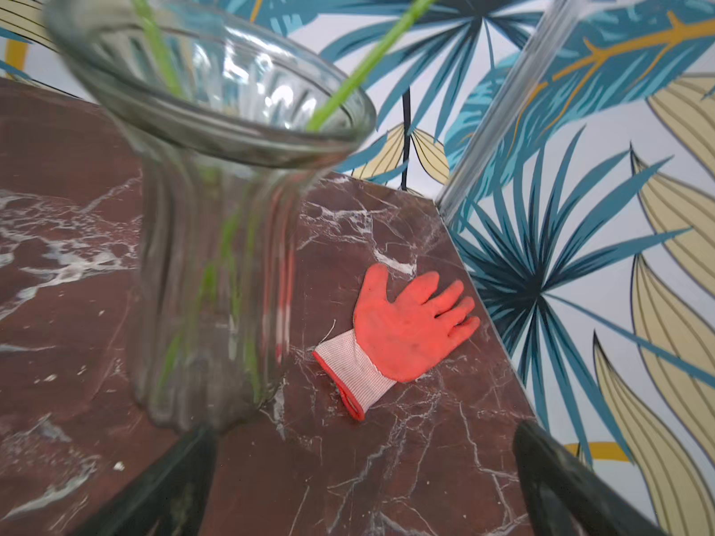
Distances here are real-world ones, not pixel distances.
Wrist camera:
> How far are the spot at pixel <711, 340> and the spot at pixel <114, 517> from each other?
~40.8 cm
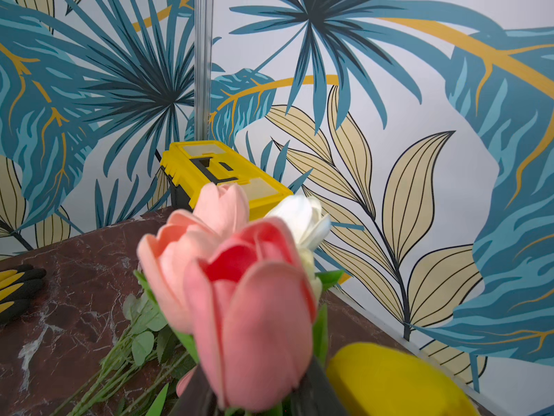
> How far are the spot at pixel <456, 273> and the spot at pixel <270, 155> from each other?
~41.6 cm
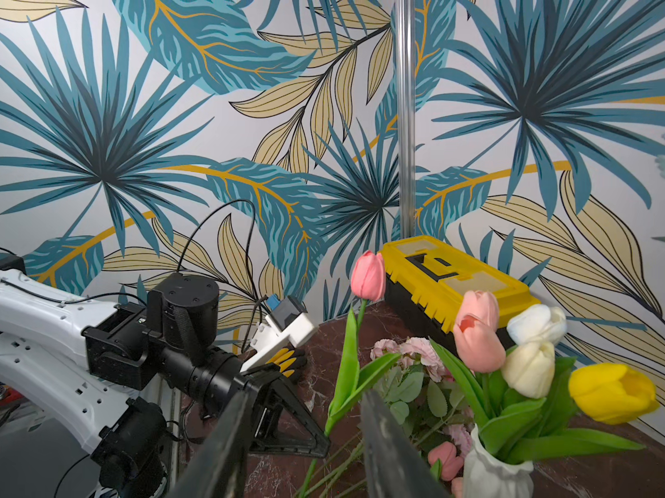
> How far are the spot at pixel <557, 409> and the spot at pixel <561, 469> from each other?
~30.9 cm
